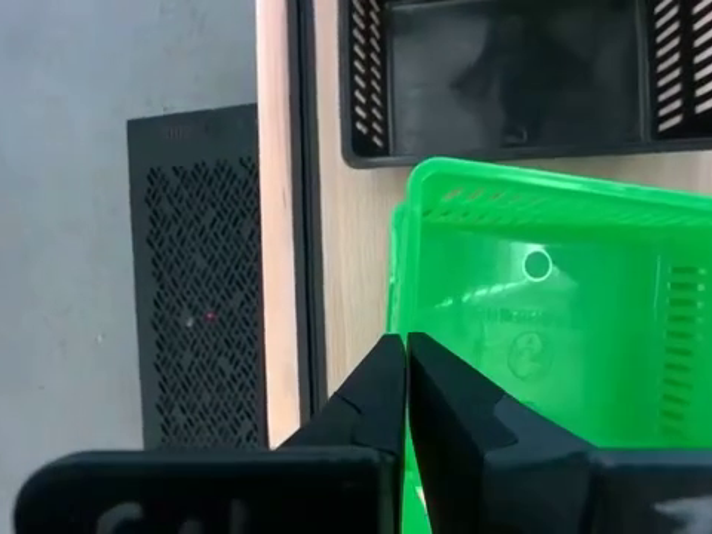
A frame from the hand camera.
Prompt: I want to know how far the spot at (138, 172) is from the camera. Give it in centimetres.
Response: Roughly 62.2 centimetres from the viewpoint.

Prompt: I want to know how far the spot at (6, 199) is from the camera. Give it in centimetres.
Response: Roughly 131.4 centimetres from the viewpoint.

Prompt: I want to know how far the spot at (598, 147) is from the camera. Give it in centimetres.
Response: Roughly 19.7 centimetres from the viewpoint.

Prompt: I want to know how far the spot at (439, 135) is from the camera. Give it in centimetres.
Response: Roughly 25.6 centimetres from the viewpoint.

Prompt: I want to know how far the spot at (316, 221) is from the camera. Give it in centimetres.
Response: Roughly 28.5 centimetres from the viewpoint.

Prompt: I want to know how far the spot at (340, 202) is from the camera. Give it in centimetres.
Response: Roughly 25.6 centimetres from the viewpoint.

